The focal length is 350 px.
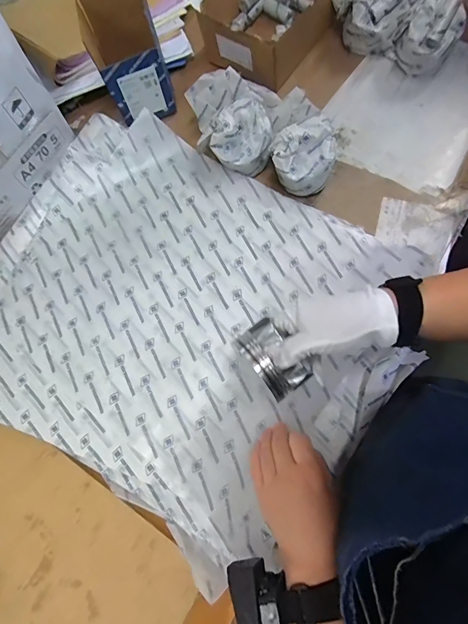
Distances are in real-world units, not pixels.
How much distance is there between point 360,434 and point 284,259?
9.75 inches

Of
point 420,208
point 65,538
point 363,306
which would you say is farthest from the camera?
point 420,208

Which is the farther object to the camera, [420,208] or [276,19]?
[276,19]

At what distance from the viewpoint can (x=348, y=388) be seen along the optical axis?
44.5 centimetres

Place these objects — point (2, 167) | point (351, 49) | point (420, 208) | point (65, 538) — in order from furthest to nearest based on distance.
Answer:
1. point (351, 49)
2. point (420, 208)
3. point (2, 167)
4. point (65, 538)

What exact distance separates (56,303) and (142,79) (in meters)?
0.369

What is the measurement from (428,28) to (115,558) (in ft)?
2.841

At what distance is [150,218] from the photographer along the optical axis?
1.754 ft

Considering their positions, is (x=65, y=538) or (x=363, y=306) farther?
(x=65, y=538)

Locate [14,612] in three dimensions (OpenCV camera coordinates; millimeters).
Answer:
(-265, 363, 420)

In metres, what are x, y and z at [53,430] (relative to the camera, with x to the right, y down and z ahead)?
(-0.236, 0.156, 0.457)

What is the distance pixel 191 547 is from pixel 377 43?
2.666 feet

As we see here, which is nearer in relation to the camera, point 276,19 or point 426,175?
point 426,175

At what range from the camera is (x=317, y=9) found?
586 mm

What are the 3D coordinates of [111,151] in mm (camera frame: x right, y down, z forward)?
(-190, -249, 540)

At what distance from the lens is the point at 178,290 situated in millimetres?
497

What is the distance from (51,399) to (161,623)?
298 millimetres

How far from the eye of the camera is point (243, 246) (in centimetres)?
50.5

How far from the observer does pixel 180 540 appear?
0.413 m

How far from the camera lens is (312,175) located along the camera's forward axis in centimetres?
50.1

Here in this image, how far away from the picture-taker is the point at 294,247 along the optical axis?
0.497 m

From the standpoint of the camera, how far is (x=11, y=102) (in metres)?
0.457

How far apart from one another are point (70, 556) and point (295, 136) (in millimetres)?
623
